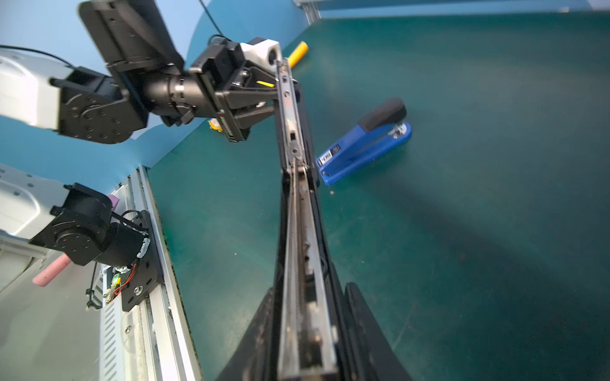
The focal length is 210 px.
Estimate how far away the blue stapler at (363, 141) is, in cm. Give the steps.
Actual size ≈ 5.5 cm
Opposite edges: (355, 127), (373, 159)
Size in pixels = √((373 − 355)² + (159 − 127)²) = 37 px
Depth = focal length × actual size / size in pixels = 210 × 5.5 / 37 = 31.2 cm
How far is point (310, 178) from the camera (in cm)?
13.2
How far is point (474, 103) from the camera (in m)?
0.310
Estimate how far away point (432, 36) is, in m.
0.436
